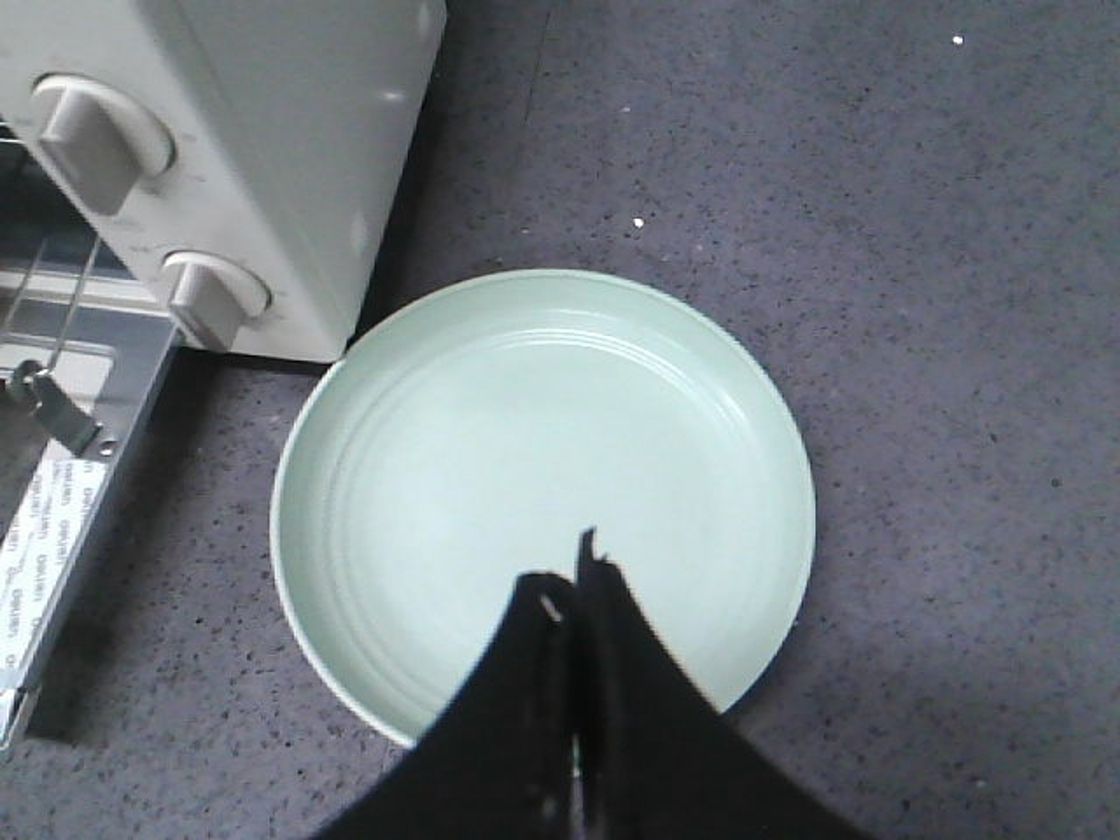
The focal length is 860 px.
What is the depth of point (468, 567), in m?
0.326
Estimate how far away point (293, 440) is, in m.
0.325
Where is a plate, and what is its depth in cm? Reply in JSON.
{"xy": [527, 410], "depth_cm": 35.5}
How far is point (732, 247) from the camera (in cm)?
39.5
